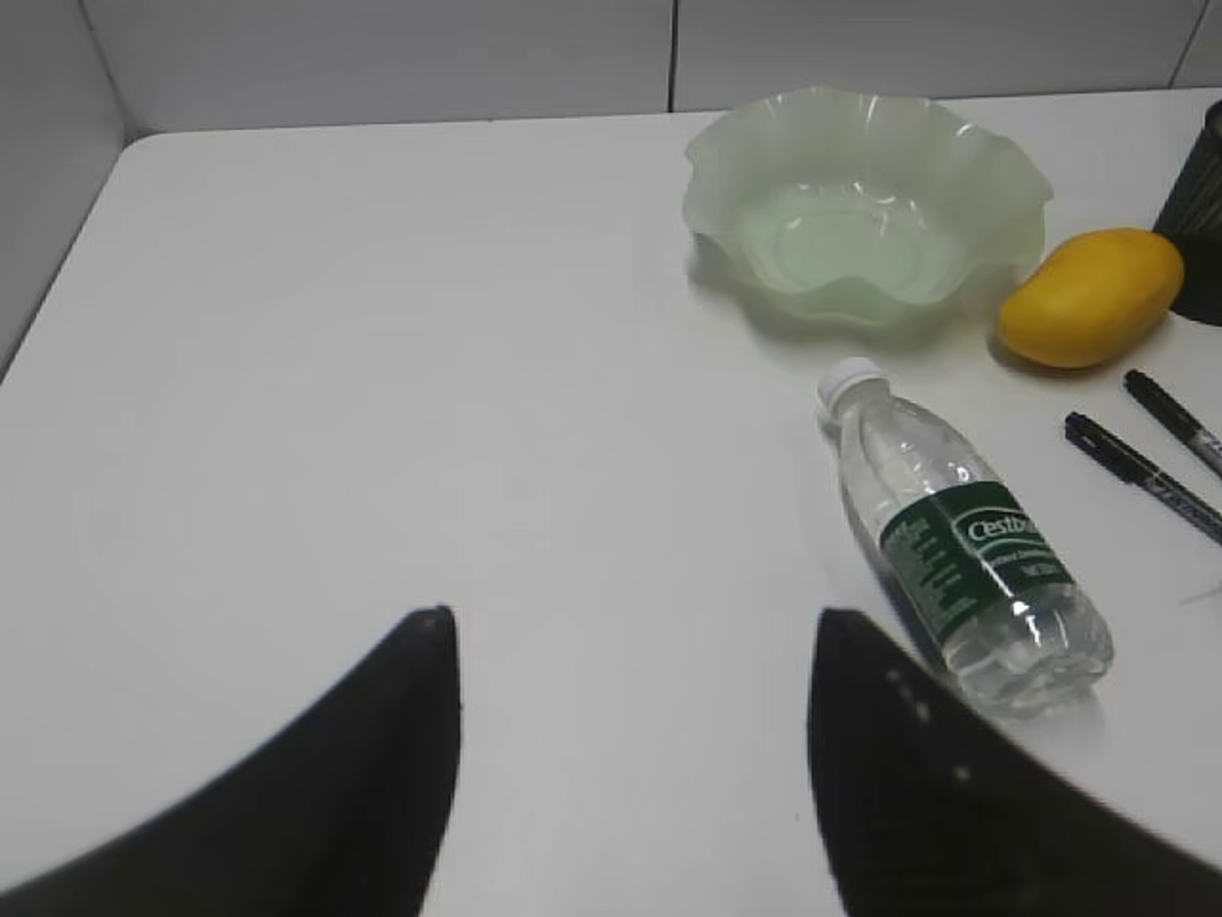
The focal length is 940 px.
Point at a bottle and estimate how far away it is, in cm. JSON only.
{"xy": [959, 541], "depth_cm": 37.2}
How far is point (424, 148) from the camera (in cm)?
67.0
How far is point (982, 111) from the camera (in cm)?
70.6
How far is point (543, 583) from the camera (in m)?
0.42
